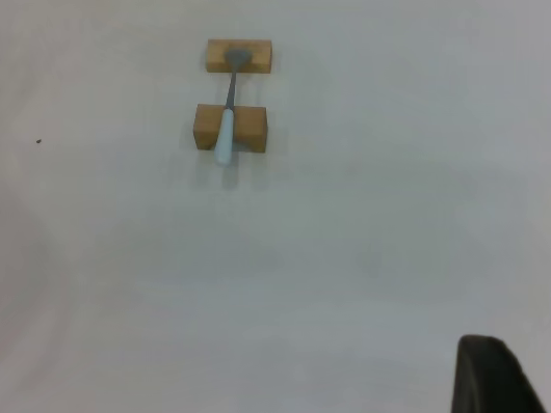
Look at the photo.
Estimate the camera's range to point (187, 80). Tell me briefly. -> It's about 59.7 centimeters away.
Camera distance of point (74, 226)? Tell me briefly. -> 52.4 centimeters, roughly.
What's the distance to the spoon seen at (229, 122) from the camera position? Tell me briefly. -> It's about 53.5 centimeters away.
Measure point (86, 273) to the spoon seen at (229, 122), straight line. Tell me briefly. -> Close to 16.8 centimeters.
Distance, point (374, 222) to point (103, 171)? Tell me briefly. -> Around 23.6 centimeters.
